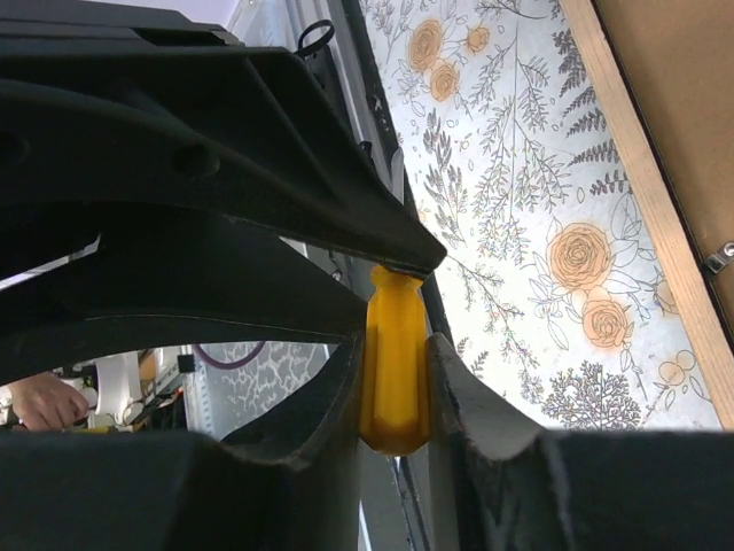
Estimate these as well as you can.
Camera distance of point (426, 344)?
0.132 metres

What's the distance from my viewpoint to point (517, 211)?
0.317 metres

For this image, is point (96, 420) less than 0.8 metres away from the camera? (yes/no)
No

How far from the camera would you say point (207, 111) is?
0.133 metres

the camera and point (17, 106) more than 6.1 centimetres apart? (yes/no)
Yes

